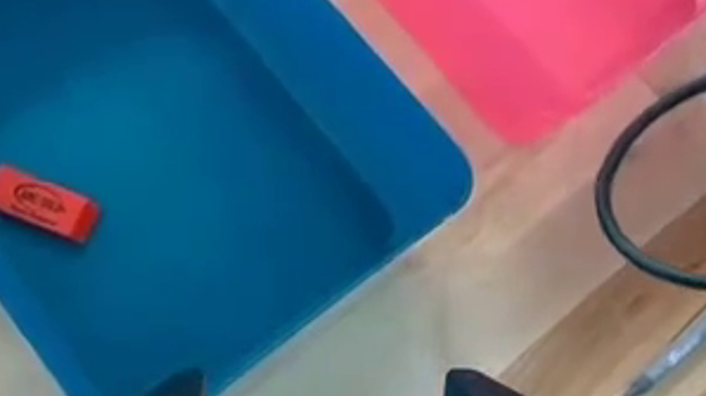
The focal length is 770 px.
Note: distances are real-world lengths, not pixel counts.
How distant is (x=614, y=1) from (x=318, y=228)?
9.07 inches

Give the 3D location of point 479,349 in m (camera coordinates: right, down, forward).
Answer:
(0.060, 0.073, 0.372)

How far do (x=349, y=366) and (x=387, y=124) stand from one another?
4.41 inches

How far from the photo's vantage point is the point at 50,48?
0.374 m

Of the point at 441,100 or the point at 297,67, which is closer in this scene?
the point at 297,67

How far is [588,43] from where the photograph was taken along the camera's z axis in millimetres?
456

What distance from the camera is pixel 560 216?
410 millimetres

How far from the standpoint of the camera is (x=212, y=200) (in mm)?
366

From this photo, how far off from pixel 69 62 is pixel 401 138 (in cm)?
16.8

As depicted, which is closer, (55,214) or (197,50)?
(55,214)

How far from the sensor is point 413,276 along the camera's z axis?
378 millimetres

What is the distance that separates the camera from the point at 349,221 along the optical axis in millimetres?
380

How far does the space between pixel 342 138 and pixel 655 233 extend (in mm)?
172

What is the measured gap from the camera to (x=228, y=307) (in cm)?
34.9

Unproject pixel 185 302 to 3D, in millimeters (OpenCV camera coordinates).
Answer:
(-77, 48, 345)

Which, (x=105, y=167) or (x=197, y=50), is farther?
(x=197, y=50)

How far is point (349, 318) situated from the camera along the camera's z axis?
0.362 metres

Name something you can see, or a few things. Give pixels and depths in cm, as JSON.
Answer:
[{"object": "red eraser", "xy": [43, 205], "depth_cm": 33.6}]
